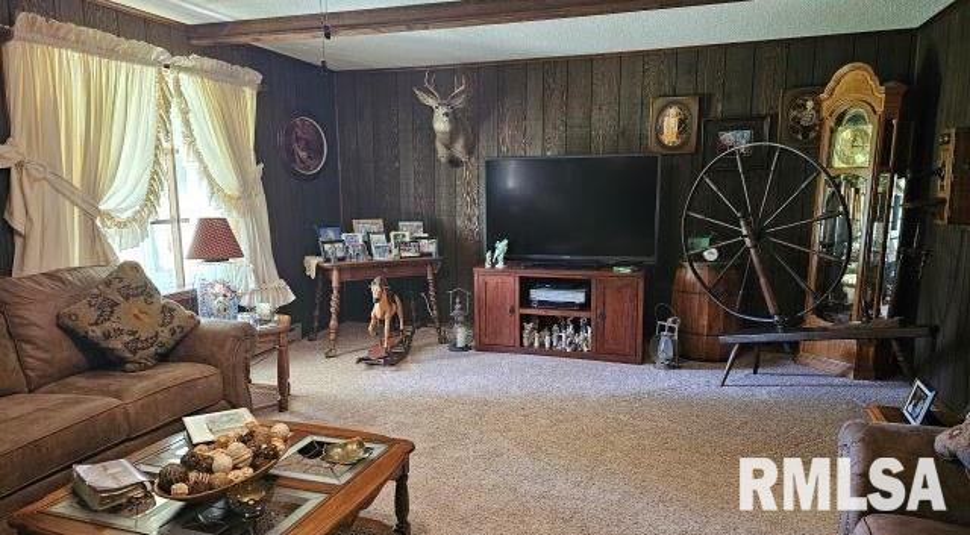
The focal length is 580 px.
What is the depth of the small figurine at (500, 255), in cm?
463.3
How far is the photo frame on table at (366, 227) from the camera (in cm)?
514.1
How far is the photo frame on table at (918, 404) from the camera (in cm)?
211.5
